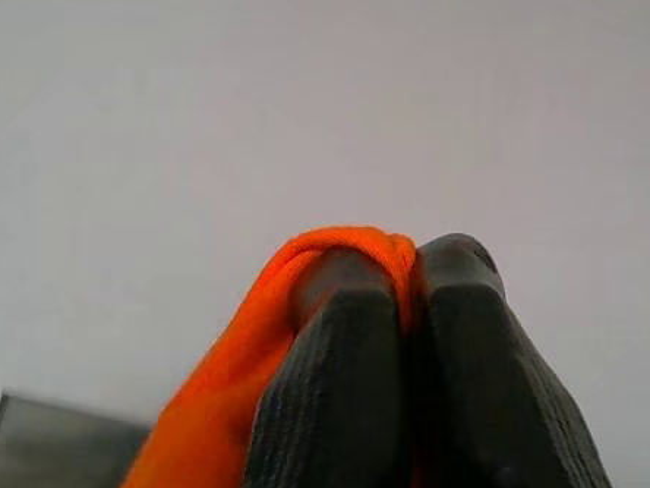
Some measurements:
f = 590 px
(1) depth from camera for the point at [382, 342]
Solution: 6.6 centimetres
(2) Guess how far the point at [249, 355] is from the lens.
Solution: 9.1 centimetres
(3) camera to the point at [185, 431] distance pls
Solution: 8.0 centimetres
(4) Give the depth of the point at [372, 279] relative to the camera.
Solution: 8.4 centimetres
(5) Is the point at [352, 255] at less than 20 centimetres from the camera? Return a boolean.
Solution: True
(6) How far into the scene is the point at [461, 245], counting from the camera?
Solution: 9.5 centimetres
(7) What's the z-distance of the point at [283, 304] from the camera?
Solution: 9.3 centimetres
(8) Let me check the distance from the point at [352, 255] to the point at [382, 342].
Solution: 2.7 centimetres
